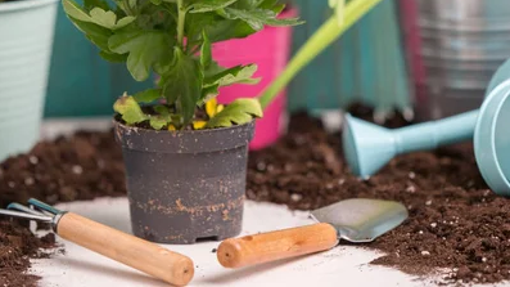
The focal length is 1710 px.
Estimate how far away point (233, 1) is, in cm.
135.7
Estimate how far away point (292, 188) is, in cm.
153.8
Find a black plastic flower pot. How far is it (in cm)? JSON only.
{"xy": [185, 182], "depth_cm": 139.5}
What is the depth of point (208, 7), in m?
1.342
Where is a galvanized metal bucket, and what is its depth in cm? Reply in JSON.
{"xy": [477, 32], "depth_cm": 159.5}
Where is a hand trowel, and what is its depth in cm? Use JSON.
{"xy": [315, 234], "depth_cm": 136.0}
